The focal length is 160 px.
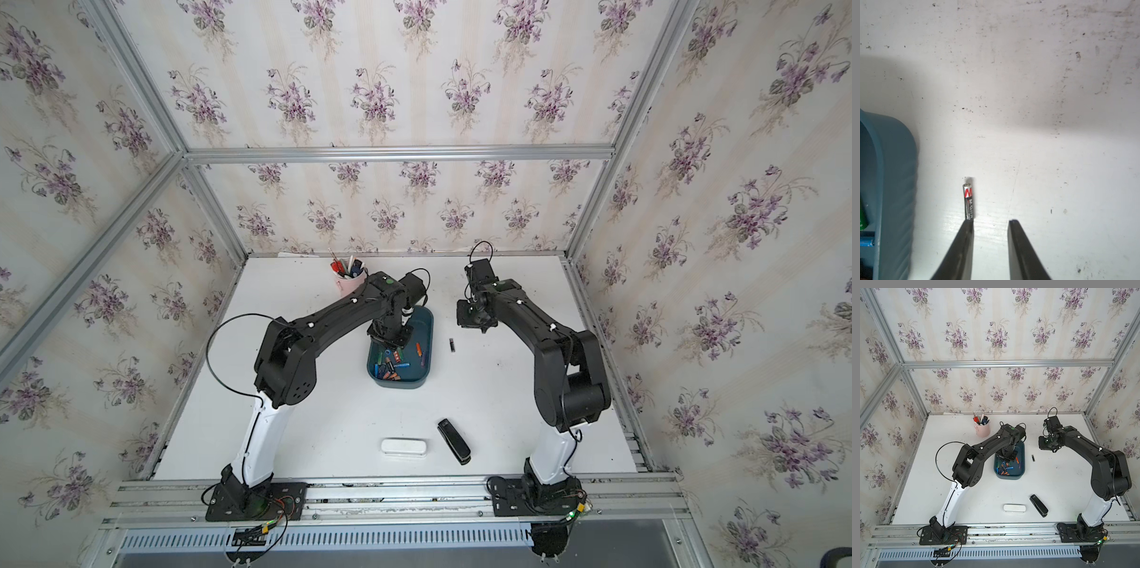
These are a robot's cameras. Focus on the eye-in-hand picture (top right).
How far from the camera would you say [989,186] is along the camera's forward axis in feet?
0.588

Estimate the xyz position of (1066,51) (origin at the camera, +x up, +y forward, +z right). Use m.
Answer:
(0.084, 0.165, 0.066)

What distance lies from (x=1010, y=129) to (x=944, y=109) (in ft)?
0.261

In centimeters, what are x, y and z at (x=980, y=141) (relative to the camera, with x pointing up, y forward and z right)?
(-0.1, 17.7, -2.3)

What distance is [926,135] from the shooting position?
181mm

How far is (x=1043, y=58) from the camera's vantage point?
16.7 cm

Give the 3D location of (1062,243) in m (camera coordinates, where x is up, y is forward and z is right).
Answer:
(-0.105, 0.179, 0.067)

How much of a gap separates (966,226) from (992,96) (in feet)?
0.408

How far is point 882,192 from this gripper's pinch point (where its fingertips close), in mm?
91

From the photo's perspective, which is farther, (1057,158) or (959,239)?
(1057,158)

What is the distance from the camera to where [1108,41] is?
0.162 meters

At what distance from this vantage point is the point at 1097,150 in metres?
0.169

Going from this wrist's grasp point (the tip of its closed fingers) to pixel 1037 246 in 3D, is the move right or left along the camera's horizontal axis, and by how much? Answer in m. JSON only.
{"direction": "right", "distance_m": 0.048}

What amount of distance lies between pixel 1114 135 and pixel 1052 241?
0.122 metres

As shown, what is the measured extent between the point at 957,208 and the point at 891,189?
0.256ft

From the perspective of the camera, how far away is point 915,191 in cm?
18.7

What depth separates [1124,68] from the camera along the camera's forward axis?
16.3 cm

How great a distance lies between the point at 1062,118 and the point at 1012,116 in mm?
52

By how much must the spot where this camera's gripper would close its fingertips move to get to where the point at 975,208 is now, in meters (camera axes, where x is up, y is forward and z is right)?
(-0.024, 0.087, -0.021)

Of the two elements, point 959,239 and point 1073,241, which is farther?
point 1073,241

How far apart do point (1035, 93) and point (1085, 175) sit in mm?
95

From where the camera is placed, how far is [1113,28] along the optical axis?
16.1 centimetres

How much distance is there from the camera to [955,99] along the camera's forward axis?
0.176 m

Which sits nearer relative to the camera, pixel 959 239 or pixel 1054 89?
pixel 959 239

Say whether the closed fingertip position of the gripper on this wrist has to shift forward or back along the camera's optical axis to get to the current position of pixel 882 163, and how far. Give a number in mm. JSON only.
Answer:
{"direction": "forward", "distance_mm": 23}
